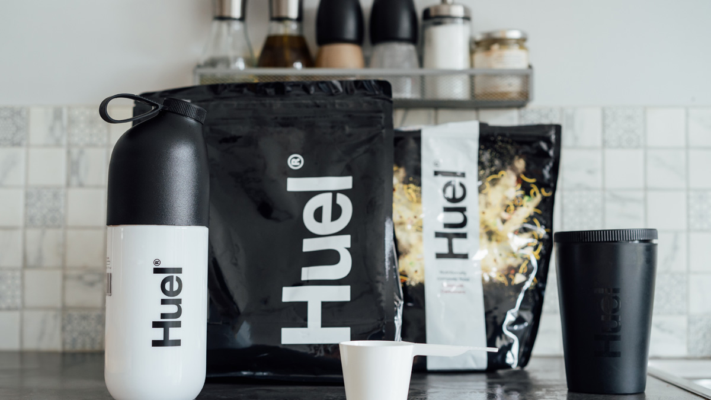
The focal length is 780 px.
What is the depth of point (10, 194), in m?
1.087
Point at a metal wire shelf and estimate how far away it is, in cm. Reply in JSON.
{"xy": [410, 85], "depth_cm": 100.5}
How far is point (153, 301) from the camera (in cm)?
62.0
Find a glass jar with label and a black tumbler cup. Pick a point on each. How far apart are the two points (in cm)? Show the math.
Glass jar with label: at (500, 59), depth ≈ 99.2 cm
Black tumbler cup: at (607, 307), depth ≈ 67.9 cm
Offset across the image ≈ 27.6 cm
Depth offset = 99.2 - 67.9 = 31.3 cm
Straight-line distance = sqrt(offset across the image^2 + depth offset^2) = sqrt(27.6^2 + 31.3^2) = 41.7 cm
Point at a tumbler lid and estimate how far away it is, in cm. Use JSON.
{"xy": [605, 236], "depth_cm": 67.8}
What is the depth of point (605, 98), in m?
1.082
